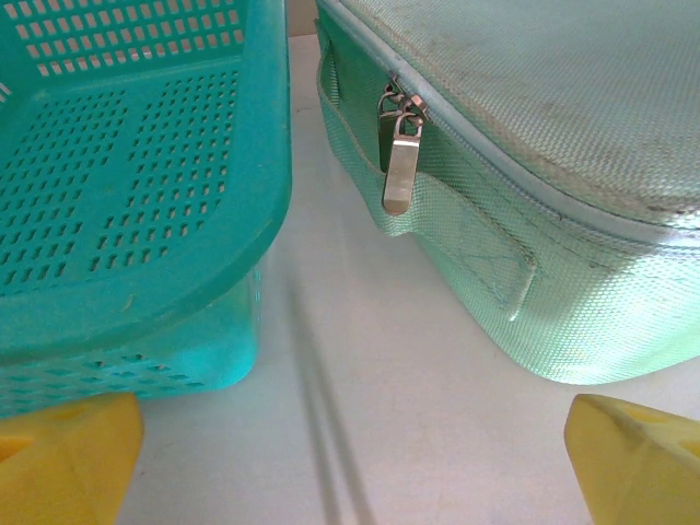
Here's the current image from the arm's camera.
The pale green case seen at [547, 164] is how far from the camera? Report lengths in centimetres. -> The camera is 10.4 centimetres from the pale green case seen at [547, 164].
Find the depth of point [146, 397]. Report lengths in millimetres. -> Estimated at 160 millimetres.
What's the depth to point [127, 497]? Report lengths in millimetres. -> Maybe 151 millimetres.
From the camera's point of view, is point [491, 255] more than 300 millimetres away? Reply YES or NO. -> NO.
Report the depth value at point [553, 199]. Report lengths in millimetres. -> Roughly 101 millimetres.
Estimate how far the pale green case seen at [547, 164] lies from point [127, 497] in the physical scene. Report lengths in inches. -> Looks like 6.8 inches.
